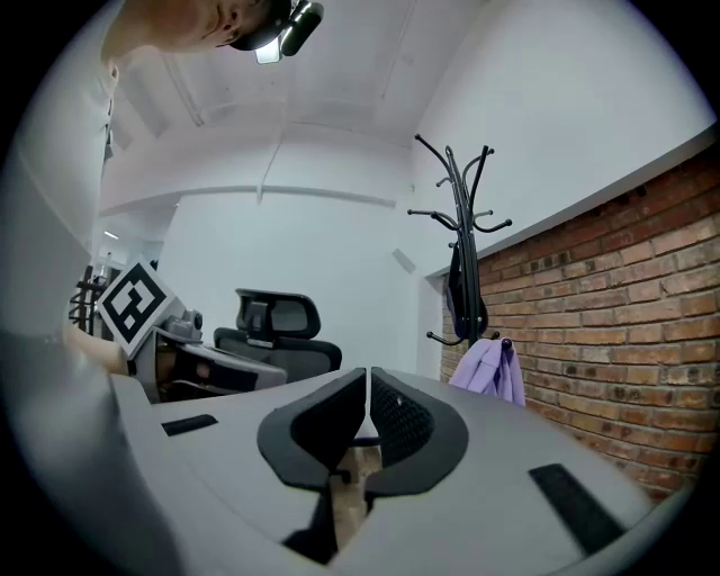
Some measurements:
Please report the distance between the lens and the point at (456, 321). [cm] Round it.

The camera is 42 cm from the point at (456, 321).

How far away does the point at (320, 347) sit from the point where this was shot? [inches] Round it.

21 in, roughly.

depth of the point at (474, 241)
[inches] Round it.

Close to 17 in.

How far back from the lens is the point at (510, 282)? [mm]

Looks like 654 mm.

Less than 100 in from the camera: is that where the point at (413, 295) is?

Yes

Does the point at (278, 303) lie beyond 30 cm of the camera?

Yes

